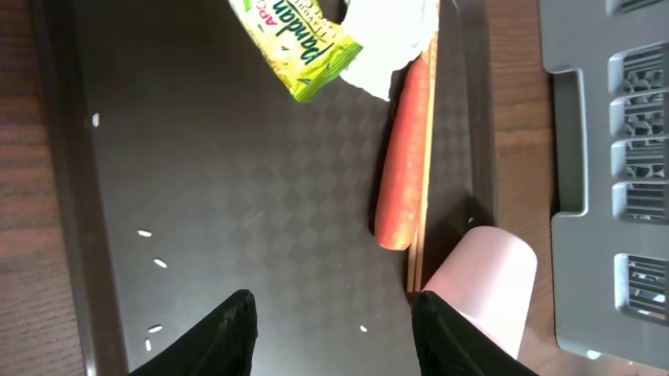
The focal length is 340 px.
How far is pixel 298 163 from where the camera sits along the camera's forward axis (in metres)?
0.216

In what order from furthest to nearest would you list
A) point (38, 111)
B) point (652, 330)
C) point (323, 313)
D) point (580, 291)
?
point (580, 291), point (652, 330), point (323, 313), point (38, 111)

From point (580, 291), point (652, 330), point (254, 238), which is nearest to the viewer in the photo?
point (254, 238)

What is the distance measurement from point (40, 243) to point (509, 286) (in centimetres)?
26.7

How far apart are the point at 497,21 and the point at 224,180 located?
0.950 ft

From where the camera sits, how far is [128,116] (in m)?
0.168

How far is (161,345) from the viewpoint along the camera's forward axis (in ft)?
0.590

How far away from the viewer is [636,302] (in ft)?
1.066

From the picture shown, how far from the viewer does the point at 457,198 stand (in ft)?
0.958

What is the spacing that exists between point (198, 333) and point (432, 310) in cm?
5.2

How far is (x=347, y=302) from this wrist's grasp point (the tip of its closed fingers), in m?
0.152

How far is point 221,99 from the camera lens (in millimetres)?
190

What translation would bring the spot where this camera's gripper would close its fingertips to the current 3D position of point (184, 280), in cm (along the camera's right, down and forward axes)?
(-8.2, 1.7, 8.9)

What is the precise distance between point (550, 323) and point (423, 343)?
38.9cm

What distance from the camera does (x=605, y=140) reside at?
320 millimetres

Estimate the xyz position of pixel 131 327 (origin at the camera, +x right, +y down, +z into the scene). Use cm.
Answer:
(-10.6, 7.1, 17.2)

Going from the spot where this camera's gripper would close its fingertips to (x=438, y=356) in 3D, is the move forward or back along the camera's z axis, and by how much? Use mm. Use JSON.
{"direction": "back", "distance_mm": 19}

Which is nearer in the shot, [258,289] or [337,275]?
[258,289]

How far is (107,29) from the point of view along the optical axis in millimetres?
163

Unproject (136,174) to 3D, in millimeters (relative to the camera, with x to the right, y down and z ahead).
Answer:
(-102, -7, 171)

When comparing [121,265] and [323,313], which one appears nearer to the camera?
[121,265]

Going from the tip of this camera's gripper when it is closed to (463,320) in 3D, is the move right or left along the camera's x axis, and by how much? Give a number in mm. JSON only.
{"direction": "right", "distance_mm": 29}

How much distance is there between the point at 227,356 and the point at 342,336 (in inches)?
7.10

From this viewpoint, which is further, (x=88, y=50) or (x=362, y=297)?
(x=362, y=297)

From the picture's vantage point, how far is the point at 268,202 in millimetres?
207

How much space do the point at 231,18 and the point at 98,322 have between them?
17.4cm

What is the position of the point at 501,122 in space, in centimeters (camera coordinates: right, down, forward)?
(15.7, -6.3, 32.4)
